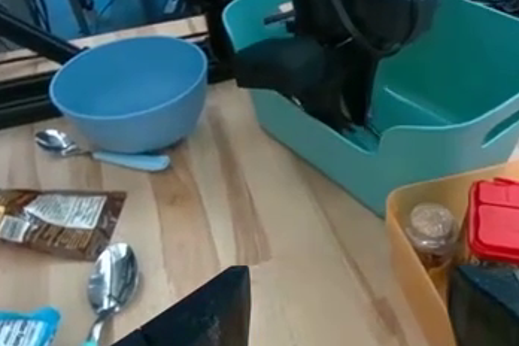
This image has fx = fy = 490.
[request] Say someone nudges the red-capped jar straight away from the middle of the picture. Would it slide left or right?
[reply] right
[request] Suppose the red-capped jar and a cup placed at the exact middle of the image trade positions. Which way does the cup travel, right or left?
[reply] right
